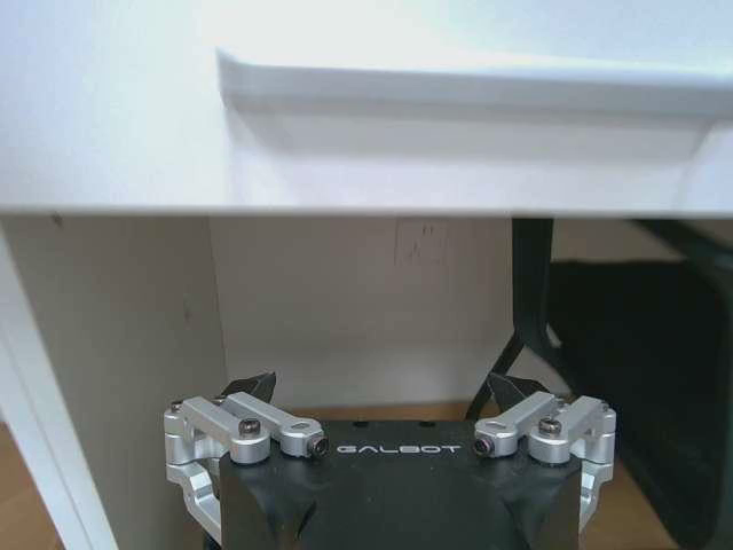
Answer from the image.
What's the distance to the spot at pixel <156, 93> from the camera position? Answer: The spot at pixel <156, 93> sits 18.0 cm from the camera.
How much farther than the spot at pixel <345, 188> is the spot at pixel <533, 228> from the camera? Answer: Compared with the spot at pixel <345, 188>, the spot at pixel <533, 228> is farther from the lens by 26.9 cm.
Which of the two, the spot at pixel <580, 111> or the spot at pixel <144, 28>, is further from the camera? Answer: Of the spot at pixel <580, 111> and the spot at pixel <144, 28>, the more distant from the viewpoint is the spot at pixel <580, 111>.
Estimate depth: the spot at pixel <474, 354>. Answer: The image puts the spot at pixel <474, 354> at a depth of 87.3 cm.
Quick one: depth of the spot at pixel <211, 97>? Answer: In this image, the depth of the spot at pixel <211, 97> is roughly 18.2 cm.
